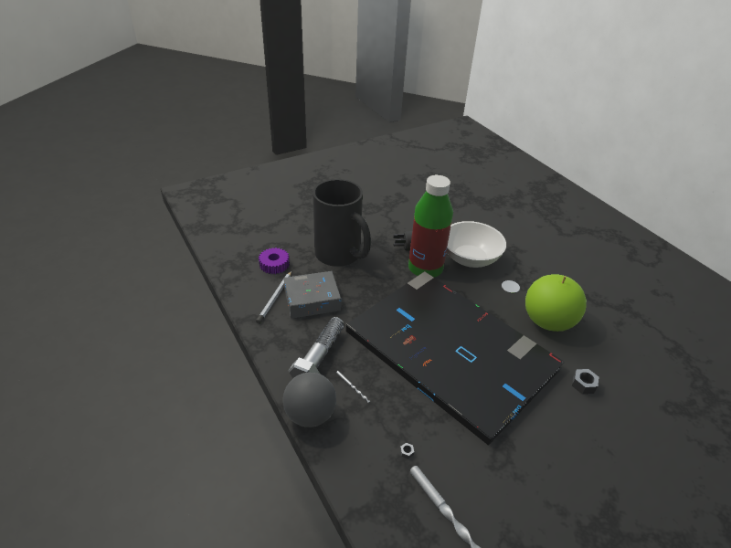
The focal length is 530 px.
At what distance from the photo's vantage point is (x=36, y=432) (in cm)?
148.7

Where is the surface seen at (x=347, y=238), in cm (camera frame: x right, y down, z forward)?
(-2.5, -4.9, 74.9)

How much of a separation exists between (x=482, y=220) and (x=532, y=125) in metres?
0.277

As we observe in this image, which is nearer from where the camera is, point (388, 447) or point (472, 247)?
point (388, 447)

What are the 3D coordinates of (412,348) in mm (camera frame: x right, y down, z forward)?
(57, 90, 647)

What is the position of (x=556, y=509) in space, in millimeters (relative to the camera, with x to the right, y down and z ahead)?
(184, 228, 517)

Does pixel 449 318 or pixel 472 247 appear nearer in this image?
pixel 449 318

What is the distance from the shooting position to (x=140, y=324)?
180.5 cm

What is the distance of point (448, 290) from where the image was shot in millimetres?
727

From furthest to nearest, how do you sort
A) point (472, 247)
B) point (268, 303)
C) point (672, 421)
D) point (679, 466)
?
point (472, 247), point (268, 303), point (672, 421), point (679, 466)

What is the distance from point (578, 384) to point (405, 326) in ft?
0.701

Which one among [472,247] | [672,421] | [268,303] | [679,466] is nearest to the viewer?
[679,466]

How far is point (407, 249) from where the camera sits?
2.630ft

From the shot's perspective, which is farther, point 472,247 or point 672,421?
point 472,247

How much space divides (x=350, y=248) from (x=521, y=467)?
1.200 feet

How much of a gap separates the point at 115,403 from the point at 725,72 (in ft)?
5.316

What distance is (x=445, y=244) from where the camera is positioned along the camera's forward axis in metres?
0.736

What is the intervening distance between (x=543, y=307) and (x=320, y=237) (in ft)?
1.027

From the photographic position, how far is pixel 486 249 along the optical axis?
810mm

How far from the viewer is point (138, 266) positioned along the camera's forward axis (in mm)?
2030

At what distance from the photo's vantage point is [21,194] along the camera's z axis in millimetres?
2362

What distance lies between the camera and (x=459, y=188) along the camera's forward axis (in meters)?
0.951

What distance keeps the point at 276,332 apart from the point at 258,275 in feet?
0.379
